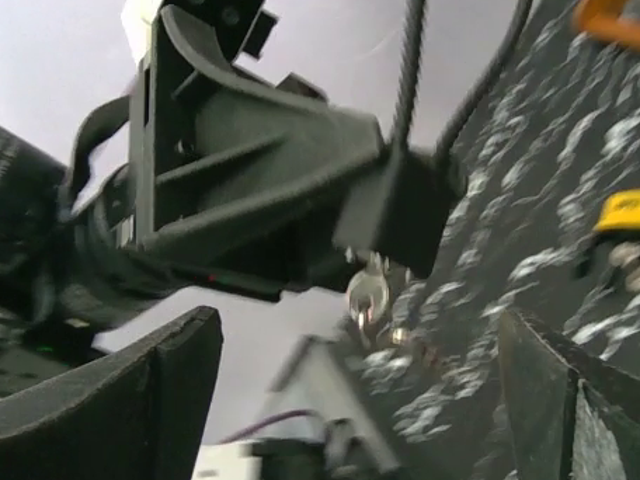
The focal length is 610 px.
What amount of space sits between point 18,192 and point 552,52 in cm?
60.2

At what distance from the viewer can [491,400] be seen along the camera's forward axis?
52.4 centimetres

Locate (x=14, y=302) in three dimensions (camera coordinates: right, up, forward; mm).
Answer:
(-146, -30, 309)

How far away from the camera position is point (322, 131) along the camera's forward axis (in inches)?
6.95

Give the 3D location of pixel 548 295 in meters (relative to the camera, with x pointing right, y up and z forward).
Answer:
(0.203, -0.049, 0.522)

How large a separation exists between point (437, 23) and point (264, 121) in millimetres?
640

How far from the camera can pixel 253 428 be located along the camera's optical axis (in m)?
0.873

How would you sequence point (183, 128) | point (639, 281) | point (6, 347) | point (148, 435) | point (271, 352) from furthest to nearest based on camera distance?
point (271, 352)
point (639, 281)
point (6, 347)
point (183, 128)
point (148, 435)

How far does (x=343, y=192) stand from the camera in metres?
0.174

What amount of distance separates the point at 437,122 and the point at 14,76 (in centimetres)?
49.2

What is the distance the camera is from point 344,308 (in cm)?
86.2

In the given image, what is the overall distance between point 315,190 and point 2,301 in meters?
0.206

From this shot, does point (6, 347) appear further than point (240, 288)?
Yes

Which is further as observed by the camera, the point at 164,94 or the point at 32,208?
the point at 32,208

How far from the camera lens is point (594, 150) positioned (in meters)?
0.552

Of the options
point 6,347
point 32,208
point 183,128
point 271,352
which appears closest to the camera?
point 183,128

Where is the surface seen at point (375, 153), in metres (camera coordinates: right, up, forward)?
(0.015, 0.023, 0.161)

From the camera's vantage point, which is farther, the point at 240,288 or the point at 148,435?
the point at 240,288

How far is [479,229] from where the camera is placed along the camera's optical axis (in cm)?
64.8

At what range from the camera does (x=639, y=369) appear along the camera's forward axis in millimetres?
415

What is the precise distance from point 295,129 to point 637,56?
1.659ft

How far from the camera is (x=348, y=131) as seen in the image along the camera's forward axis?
16.9 centimetres

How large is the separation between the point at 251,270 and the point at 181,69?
78mm
